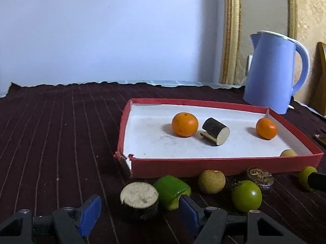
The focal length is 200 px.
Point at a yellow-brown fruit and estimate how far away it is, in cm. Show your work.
Position in the image: (211, 181)
Edge pixels: (211, 169), (211, 194)
Size in pixels = 194 - 169 = 25 px
Actual size: about 2.6 cm
Distance = focal length * actual size / size in pixels = 200 * 2.6 / 25 = 20.8 cm
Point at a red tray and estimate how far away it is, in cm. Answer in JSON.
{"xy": [222, 164], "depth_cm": 21.4}
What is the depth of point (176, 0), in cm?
70.4
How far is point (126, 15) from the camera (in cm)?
75.4
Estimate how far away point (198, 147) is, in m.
0.291
